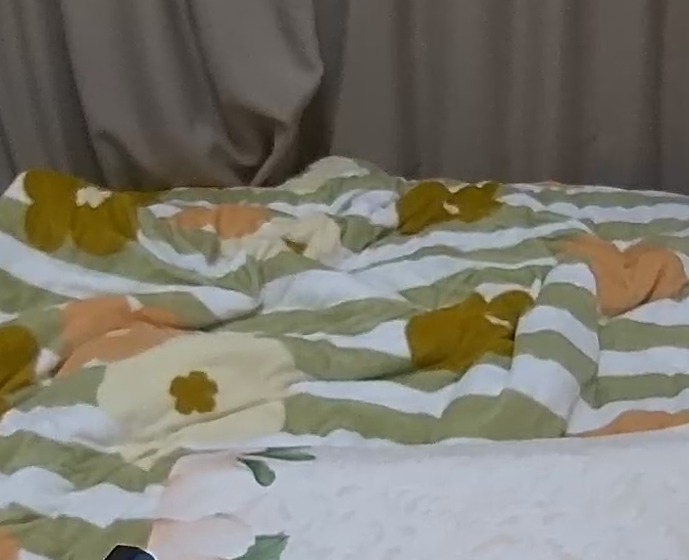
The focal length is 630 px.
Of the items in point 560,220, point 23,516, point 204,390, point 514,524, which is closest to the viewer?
point 514,524

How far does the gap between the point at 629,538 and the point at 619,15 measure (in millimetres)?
1294

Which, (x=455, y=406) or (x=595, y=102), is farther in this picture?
(x=595, y=102)

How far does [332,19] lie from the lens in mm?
1351

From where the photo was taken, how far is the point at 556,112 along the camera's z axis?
1.419 metres

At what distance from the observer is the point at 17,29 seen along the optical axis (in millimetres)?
1323

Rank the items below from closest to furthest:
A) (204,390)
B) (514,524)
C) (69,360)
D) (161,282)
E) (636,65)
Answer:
(514,524)
(204,390)
(69,360)
(161,282)
(636,65)

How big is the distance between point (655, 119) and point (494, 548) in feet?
4.568

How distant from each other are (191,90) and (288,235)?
0.478m

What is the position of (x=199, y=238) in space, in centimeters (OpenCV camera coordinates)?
(-26.4, -7.9, 112.8)

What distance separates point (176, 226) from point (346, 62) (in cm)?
56.5

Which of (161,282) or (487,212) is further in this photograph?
(487,212)

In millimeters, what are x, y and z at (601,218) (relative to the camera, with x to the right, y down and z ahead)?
(528, -140, 1233)

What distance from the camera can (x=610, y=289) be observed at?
3.141 ft

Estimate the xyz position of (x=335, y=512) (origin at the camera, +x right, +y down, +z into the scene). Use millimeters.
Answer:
(-9, 167, 435)

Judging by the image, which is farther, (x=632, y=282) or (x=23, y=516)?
(x=632, y=282)

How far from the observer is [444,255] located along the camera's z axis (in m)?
1.115

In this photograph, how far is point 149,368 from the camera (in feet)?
2.770

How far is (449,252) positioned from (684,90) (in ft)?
2.737

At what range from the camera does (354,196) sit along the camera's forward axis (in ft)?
4.267

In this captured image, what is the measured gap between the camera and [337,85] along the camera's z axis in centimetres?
143.1

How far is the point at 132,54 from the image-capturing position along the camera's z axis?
1.326 m

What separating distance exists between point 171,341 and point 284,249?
0.298 meters
